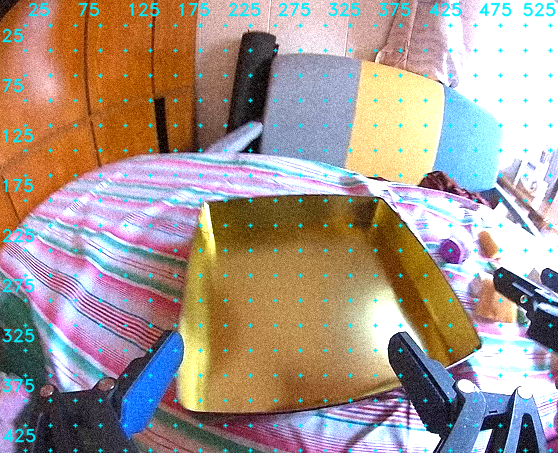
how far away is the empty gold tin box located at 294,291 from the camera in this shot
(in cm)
About 27.8 centimetres.
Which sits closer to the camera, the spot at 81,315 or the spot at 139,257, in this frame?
The spot at 81,315.
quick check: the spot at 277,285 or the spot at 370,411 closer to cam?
The spot at 370,411.
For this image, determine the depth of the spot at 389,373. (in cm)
About 19.5 centimetres.
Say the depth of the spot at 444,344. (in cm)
About 21.0 centimetres.
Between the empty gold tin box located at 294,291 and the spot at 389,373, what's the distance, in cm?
About 14.1 centimetres.
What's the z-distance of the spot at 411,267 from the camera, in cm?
About 29.5 centimetres.
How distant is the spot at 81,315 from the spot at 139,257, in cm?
About 12.2 centimetres.
